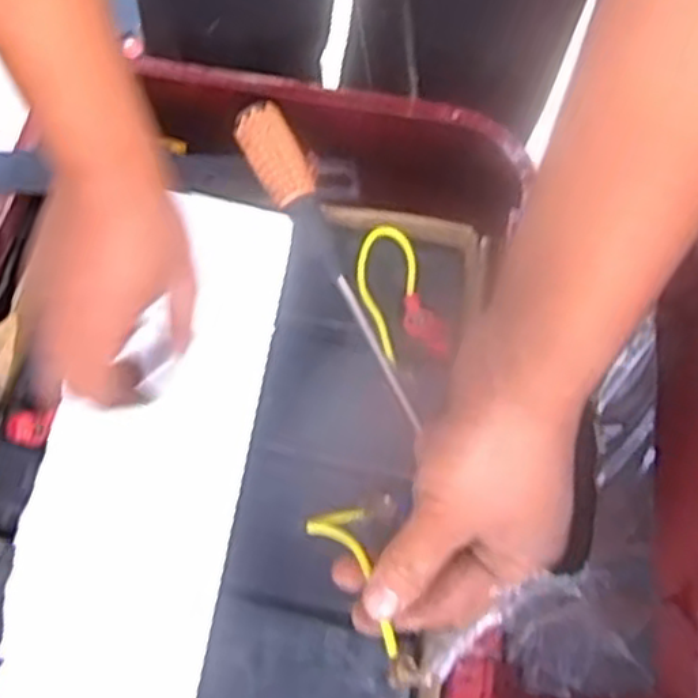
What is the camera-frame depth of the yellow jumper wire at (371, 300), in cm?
56.8
